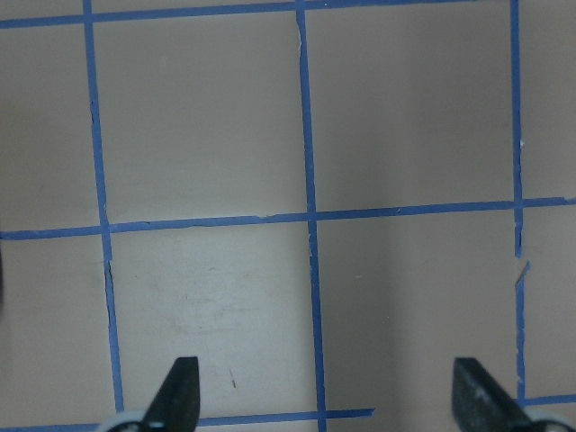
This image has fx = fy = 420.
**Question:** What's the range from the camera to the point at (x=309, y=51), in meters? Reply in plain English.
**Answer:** In this image, the depth of the point at (x=309, y=51) is roughly 0.471 m.

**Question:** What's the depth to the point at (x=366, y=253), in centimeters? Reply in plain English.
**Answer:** The range from the camera to the point at (x=366, y=253) is 48.6 cm.

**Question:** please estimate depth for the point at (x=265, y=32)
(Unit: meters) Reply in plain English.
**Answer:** Along the camera's viewing axis, the point at (x=265, y=32) is 0.469 m out.

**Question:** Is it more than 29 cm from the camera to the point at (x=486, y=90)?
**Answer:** Yes

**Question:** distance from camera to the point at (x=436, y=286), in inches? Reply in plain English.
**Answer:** The estimated depth of the point at (x=436, y=286) from the camera is 19.3 in.

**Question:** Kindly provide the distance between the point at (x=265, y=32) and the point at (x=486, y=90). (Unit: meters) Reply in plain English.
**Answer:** The 3D distance between the point at (x=265, y=32) and the point at (x=486, y=90) comes to 0.259 m.

